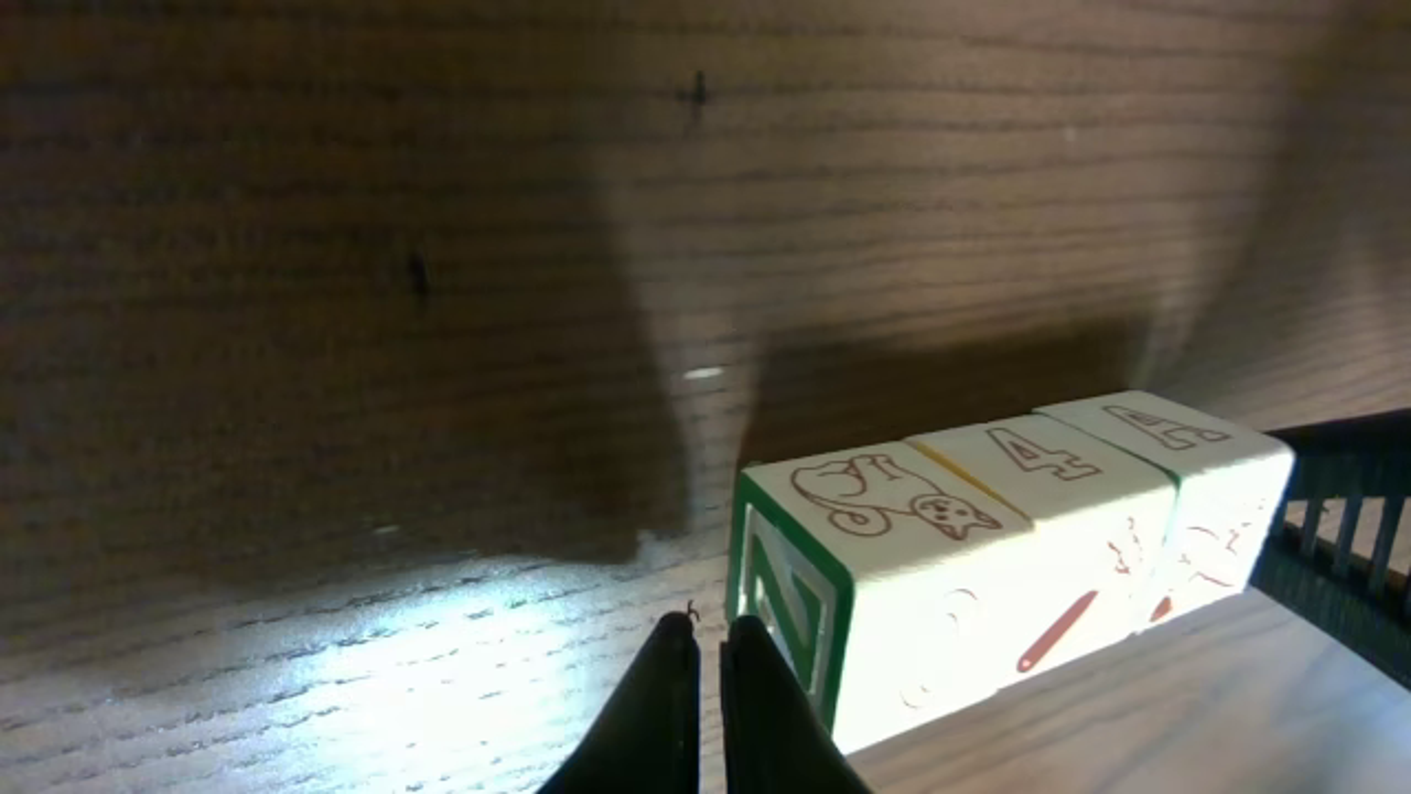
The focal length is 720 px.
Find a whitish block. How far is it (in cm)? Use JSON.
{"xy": [1226, 464], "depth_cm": 10.9}
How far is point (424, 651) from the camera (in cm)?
9.5
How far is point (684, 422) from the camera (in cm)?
10.0
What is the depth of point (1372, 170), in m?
0.155
